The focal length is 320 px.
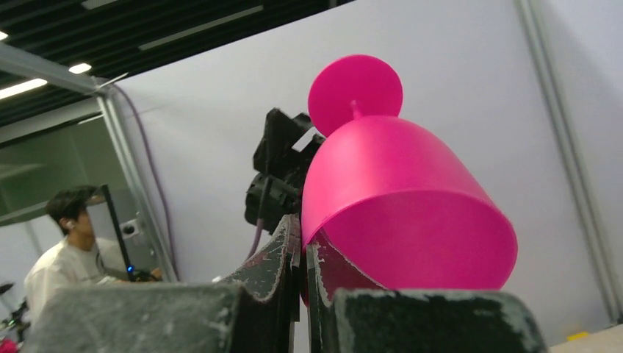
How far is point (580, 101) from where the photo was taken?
0.699m

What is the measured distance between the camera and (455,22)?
0.747 meters

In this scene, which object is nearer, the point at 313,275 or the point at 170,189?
the point at 313,275

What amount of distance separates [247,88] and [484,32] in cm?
57.9

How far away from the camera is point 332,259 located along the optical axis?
0.092 metres

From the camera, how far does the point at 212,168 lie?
0.777 metres

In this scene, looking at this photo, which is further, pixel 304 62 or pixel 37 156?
pixel 37 156

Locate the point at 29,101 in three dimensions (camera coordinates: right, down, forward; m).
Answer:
(-2.721, -0.739, 3.029)

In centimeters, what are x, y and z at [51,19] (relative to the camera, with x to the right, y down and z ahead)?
(-169.0, -102.9, 203.6)

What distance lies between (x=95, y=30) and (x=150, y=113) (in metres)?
2.089

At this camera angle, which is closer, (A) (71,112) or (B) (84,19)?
(B) (84,19)

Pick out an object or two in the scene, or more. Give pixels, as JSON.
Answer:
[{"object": "wine glass", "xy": [397, 198]}]

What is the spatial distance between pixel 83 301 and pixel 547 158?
3.109 ft

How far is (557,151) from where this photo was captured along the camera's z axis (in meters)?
0.763

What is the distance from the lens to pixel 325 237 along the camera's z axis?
0.113 meters

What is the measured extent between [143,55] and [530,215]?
300.2 cm

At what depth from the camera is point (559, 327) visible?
0.796 metres

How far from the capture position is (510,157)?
30.19 inches
